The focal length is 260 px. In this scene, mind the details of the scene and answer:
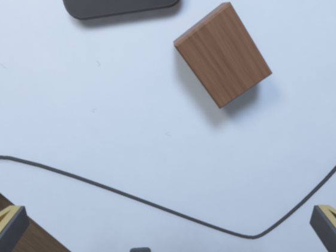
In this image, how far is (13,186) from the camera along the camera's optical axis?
0.753 feet

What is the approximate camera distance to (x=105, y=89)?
0.19 m

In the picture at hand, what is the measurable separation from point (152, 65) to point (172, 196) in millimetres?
118

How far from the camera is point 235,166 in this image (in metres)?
0.22

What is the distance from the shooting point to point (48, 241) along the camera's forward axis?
0.66 meters

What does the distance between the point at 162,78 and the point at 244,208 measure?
0.471 feet

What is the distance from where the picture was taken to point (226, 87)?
0.547 ft

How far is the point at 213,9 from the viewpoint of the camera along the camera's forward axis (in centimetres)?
17.2

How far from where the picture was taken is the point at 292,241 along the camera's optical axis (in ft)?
0.85

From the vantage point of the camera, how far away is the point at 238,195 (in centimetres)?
23.4

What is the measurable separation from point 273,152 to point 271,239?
10.0 centimetres

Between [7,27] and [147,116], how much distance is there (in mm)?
112

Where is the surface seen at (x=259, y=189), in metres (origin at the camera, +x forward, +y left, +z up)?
(0.232, -0.081, -0.057)

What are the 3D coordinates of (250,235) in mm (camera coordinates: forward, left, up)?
(254, -81, -107)

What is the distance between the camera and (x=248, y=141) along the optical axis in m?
0.21

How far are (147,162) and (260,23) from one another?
13.6 centimetres

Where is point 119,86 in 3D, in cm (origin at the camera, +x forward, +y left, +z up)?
(19.3, 3.6, 2.9)

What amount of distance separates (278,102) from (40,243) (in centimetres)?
66.0
